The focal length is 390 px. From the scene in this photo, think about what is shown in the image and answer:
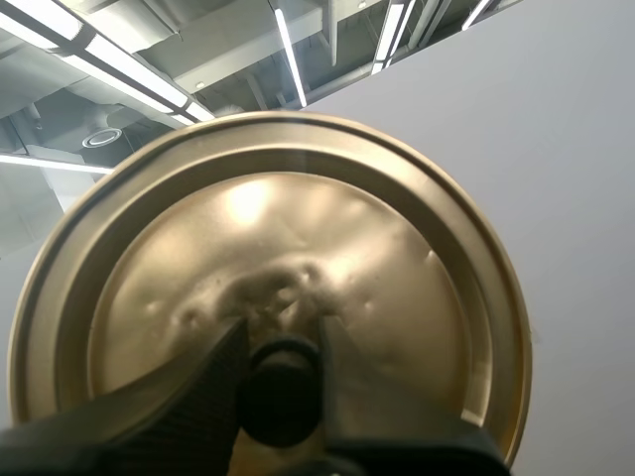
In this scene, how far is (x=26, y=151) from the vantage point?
2130 mm

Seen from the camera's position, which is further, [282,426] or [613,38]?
[613,38]

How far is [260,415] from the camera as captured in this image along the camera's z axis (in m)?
0.113

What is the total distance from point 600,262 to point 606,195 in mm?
80

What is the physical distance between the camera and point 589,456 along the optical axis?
416 mm

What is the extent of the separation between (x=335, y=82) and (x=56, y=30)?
10.390ft

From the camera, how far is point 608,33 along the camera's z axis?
48.2cm

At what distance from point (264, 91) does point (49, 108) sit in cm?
183.1

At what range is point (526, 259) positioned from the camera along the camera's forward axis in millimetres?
450

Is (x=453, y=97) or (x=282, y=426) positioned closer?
(x=282, y=426)

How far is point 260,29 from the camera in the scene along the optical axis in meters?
2.566

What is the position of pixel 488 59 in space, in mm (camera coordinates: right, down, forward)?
(214, -228, 497)

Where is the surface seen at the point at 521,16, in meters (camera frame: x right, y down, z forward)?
(0.258, -0.287, 0.500)

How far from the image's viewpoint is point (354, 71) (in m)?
3.820

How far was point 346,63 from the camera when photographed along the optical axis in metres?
3.736

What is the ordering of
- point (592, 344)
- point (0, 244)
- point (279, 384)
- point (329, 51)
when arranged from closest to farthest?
point (279, 384) → point (592, 344) → point (0, 244) → point (329, 51)

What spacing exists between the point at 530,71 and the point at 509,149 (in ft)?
0.355
